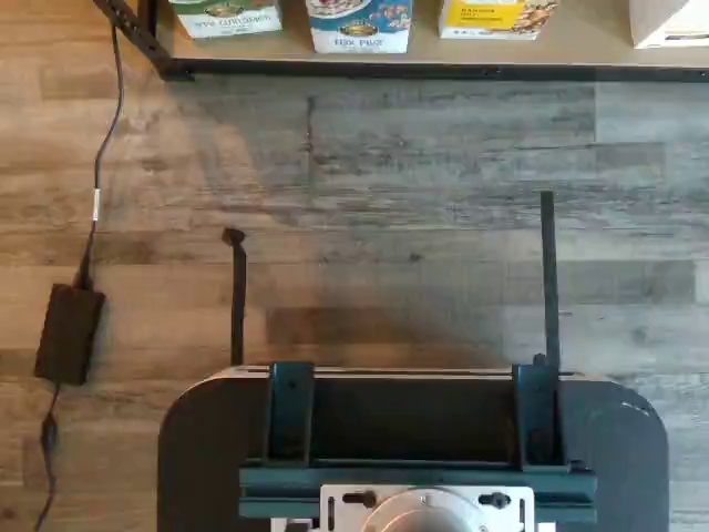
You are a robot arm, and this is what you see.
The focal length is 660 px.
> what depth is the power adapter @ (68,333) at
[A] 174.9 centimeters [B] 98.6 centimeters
[B] 98.6 centimeters
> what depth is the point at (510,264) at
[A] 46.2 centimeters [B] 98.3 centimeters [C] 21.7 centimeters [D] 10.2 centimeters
[B] 98.3 centimeters
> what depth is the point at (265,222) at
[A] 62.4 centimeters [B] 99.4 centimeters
[B] 99.4 centimeters
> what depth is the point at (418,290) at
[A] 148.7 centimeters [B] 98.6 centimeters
[B] 98.6 centimeters
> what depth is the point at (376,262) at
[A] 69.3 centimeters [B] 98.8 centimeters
[B] 98.8 centimeters
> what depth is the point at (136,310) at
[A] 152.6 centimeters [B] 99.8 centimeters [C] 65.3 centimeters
[B] 99.8 centimeters
